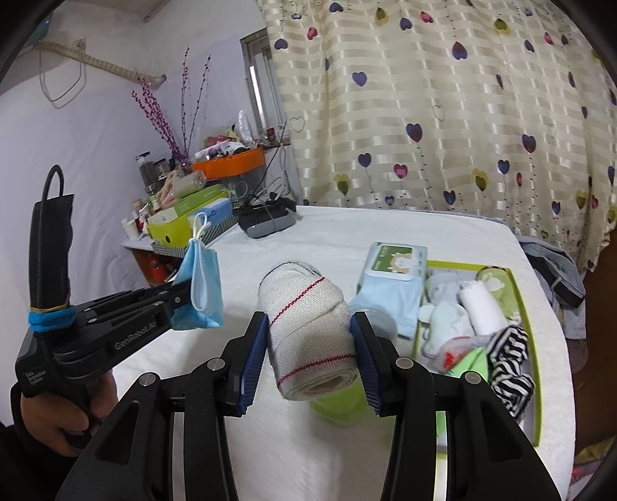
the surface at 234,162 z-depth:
798mm
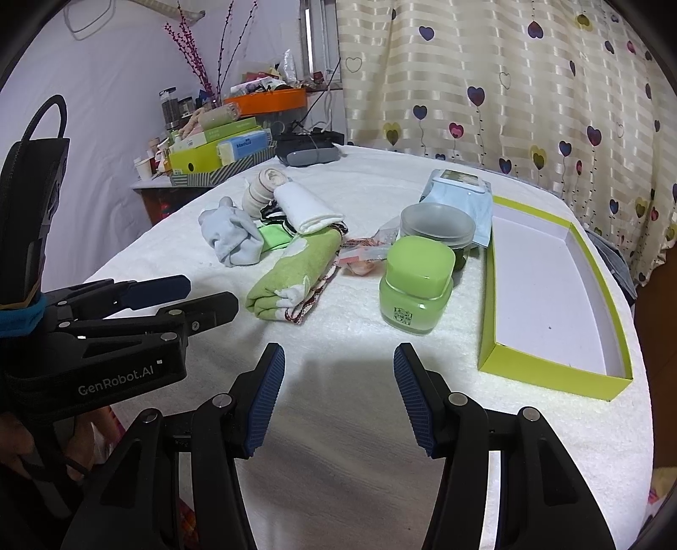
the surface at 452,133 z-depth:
631mm
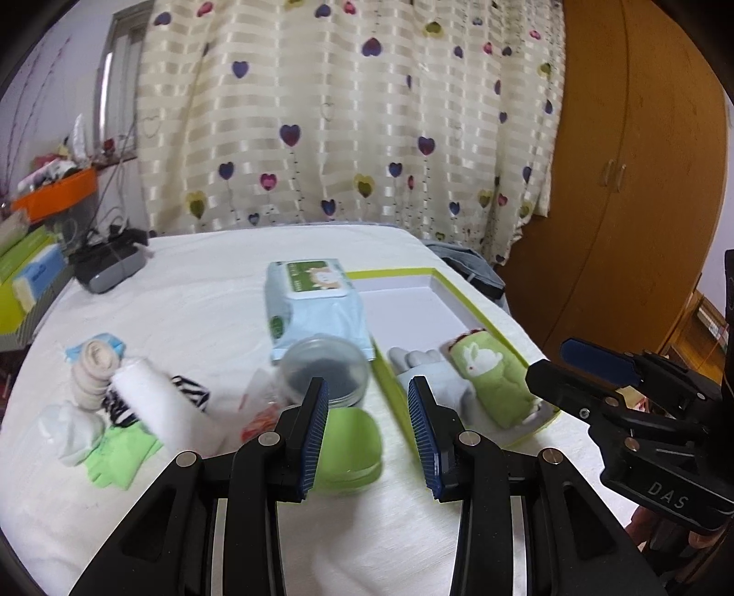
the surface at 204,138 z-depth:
496mm
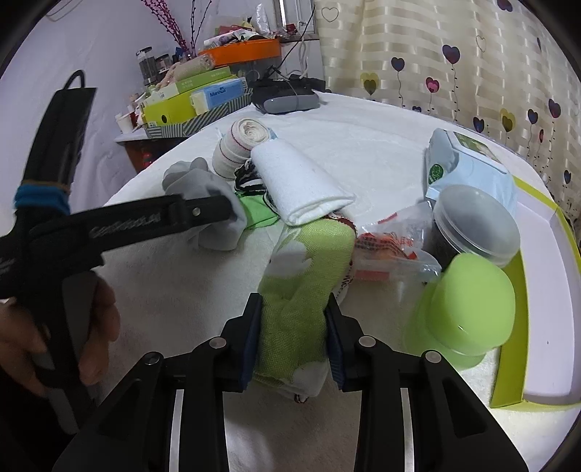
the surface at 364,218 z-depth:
192mm
